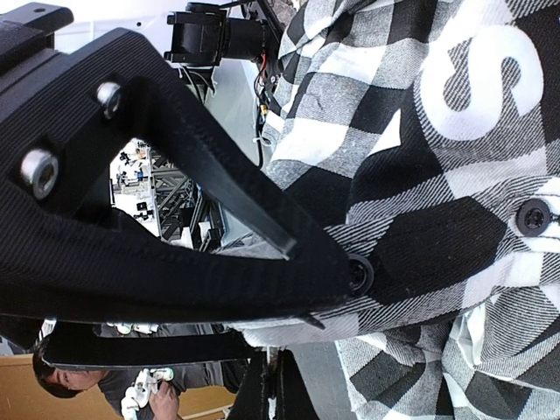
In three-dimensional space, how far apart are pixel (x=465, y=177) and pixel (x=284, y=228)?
approx. 6 cm
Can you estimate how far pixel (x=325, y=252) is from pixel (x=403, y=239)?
approx. 3 cm
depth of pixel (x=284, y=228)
approx. 6 cm
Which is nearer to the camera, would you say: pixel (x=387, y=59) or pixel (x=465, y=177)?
pixel (x=465, y=177)
